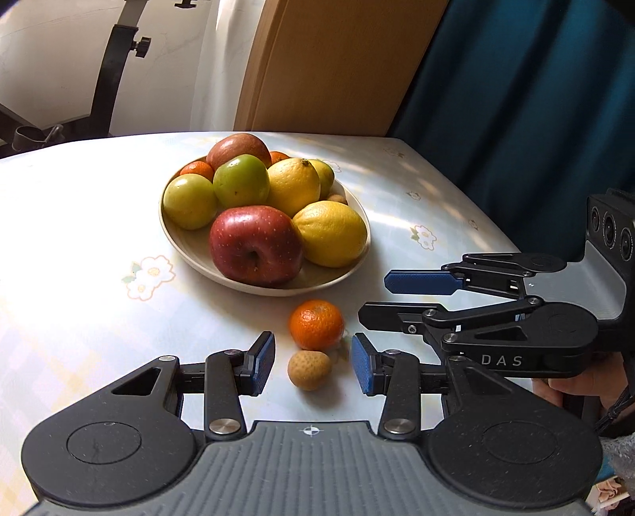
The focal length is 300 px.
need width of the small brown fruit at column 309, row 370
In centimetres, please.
Approx. 2.6cm.
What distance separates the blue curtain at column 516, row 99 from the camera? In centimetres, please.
Approx. 39.3cm.
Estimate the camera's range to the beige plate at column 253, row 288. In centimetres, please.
Approx. 19.7cm.
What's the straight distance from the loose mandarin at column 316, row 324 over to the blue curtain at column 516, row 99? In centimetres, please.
Approx. 56.2cm.
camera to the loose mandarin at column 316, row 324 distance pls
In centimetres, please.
Approx. 19.1cm.
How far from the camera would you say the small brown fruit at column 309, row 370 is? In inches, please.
Approx. 6.8in.
